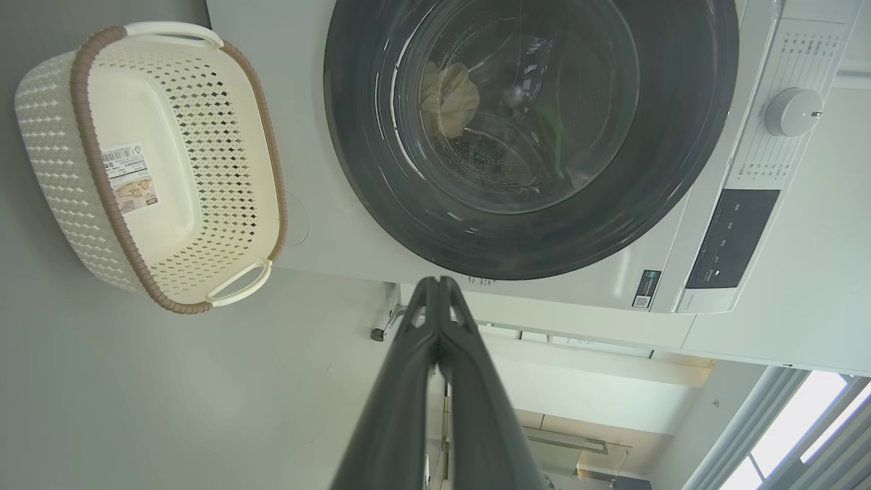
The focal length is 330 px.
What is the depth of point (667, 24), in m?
0.350
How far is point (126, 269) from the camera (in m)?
0.298
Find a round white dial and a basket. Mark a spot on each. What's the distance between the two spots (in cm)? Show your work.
Round white dial: at (793, 111), depth ≈ 35.3 cm
Basket: at (140, 107), depth ≈ 39.0 cm
Difference across the image ≈ 76.8 cm
Depth difference = 39.0 − 35.3 = 3.7 cm
Distance = √(difference across the image² + depth difference²) = √(76.8² + 3.7²) = 76.9 cm
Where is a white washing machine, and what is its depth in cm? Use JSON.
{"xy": [542, 148], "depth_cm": 45.9}
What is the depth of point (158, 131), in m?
0.414
